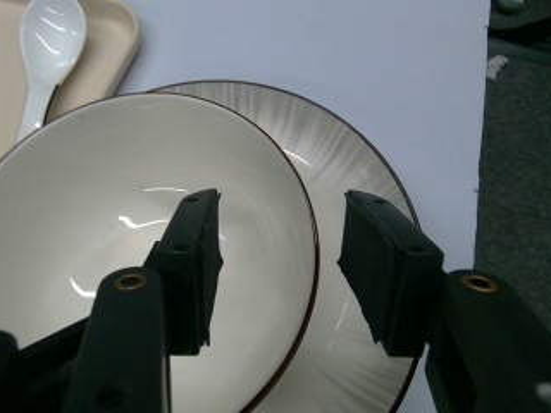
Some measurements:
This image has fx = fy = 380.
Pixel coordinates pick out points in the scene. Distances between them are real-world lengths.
> How far does the spot at (457, 171) sit from the spot at (86, 97)? Use a full sentence.
In the real scene, the spot at (86, 97) and the spot at (457, 171) are separated by 0.218 m, point to point.
> what depth is the spot at (112, 171) at
Tell me briefly.
The spot at (112, 171) is at a depth of 0.148 m.
> Is the spot at (519, 131) in excess of 0.65 m from the lens?
yes
> Compared with the spot at (229, 310), is the spot at (522, 23) closer to the camera?
no
> In the actual world, the spot at (229, 310) is how far from the spot at (519, 131)? Reply in plain English.
Straight-line distance, the spot at (229, 310) to the spot at (519, 131): 1.050 m.
